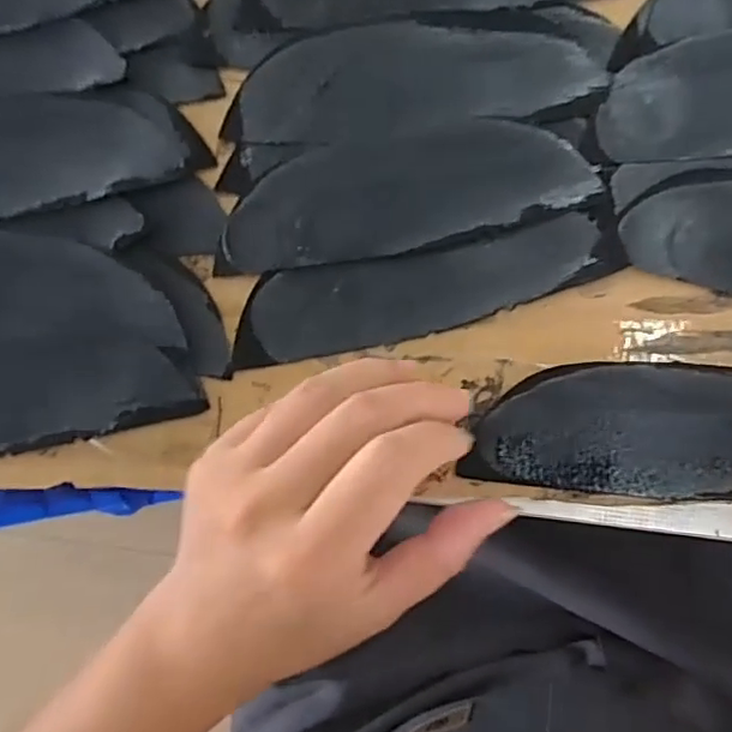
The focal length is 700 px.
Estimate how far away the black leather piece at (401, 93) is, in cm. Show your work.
Edge pixels: (239, 110), (599, 64)
Physical size ≈ 14.1 cm
Size in the image = √((599 - 239)² + (110 - 64)²) = 363 px
Depth = focal length · physical size / size in the image = 700 · 14.1 / 363 = 27.2 cm
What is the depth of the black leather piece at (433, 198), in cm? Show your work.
Edge pixels: (222, 238), (598, 174)
Physical size ≈ 14.7 cm
Size in the image = √((598 - 222)² + (238 - 174)²) = 381 px
Depth = focal length · physical size / size in the image = 700 · 14.7 / 381 = 27.0 cm
